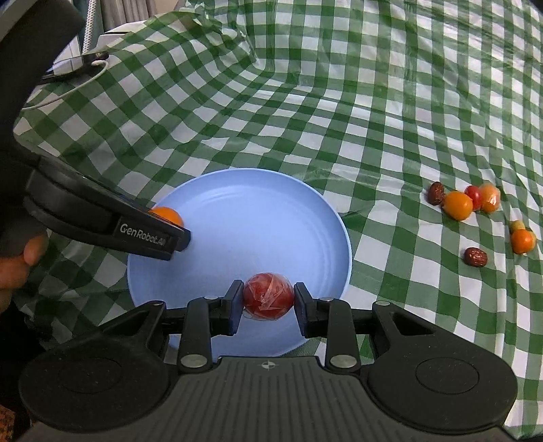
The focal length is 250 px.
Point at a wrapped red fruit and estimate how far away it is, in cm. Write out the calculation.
Location: (267, 300)
Endpoints: (268, 272), (268, 320)
Span in the image = 320 − 272 = 48 px
Actual span ≈ 2.7 cm
Depth = focal length × actual span ÷ span in the image = 250 × 2.7 ÷ 48 = 14.1 cm
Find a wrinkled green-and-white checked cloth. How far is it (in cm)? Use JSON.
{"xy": [305, 101], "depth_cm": 42.3}
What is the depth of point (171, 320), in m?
0.084
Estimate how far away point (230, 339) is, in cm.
18.5
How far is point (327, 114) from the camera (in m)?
0.398
